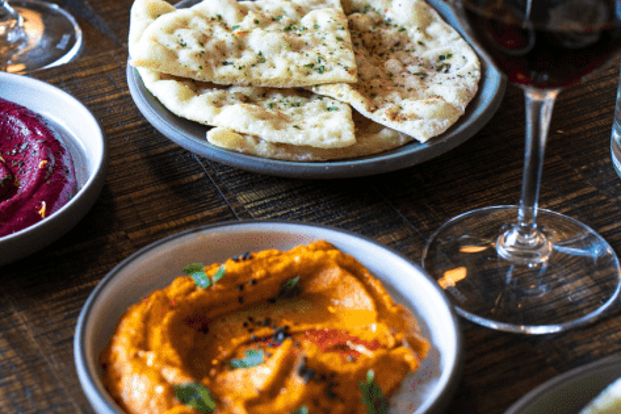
Along the camera's viewing axis, the bowl of hummus @ [267, 356] is 631 mm out.
The image puts the herb-topped flatbread @ [307, 67] at a depth of 781 mm.
The point at [443, 179] lies at roughly 761 mm from the camera.
